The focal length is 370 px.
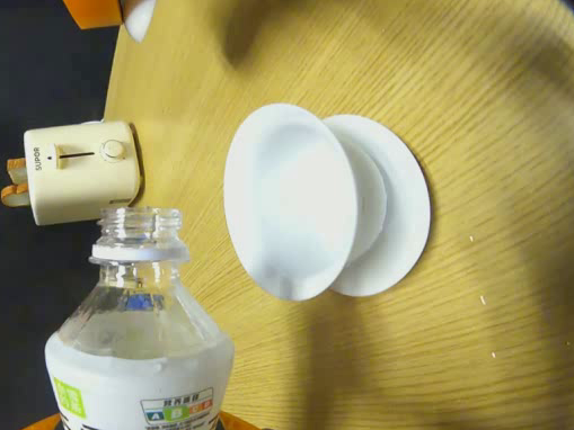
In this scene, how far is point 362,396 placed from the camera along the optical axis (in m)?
0.173

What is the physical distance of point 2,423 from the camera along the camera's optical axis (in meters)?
0.317

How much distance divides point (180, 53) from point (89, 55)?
40.5 cm

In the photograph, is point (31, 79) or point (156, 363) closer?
point (156, 363)

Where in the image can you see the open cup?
(299,198)

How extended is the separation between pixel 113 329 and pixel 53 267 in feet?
1.713

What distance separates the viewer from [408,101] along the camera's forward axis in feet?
0.479

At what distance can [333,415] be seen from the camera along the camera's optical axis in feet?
0.617

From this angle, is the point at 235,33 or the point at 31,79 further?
the point at 31,79

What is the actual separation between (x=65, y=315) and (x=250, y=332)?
1.263 ft

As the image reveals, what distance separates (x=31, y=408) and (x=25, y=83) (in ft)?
2.082

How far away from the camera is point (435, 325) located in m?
0.144

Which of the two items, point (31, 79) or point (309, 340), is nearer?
point (309, 340)

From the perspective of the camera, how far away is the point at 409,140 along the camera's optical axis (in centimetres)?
15.0

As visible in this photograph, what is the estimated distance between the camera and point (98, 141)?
43.1 centimetres

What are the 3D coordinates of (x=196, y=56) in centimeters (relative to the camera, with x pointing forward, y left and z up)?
(29.7, 6.6, 16.6)

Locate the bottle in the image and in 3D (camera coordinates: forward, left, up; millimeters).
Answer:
(141, 384), at (69, 31, -45)

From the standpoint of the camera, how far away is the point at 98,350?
2.82 inches

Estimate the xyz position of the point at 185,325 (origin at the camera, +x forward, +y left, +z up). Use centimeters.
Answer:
(8.7, 2.5, -3.3)
